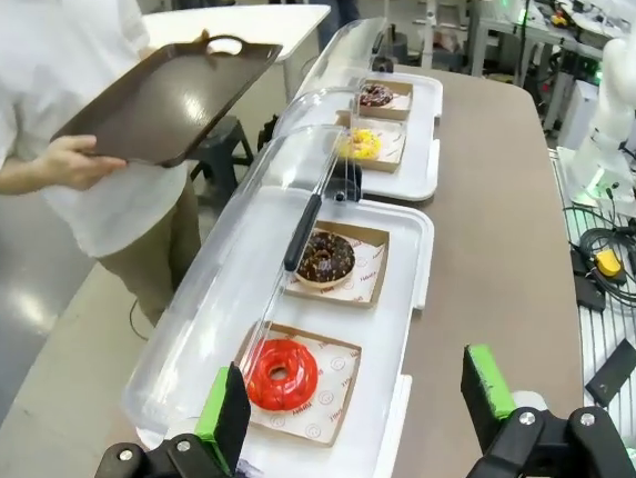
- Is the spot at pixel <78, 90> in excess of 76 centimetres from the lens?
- No.
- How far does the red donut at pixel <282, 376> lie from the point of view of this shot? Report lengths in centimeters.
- 46.3 centimetres.
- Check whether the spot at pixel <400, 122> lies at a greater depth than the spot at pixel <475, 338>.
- Yes.
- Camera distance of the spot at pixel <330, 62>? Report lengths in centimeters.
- 69.9 centimetres.
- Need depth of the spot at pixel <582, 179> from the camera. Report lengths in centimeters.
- 87.7 centimetres.
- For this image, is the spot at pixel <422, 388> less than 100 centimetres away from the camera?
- Yes.
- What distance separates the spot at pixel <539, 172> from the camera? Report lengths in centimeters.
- 75.1 centimetres.
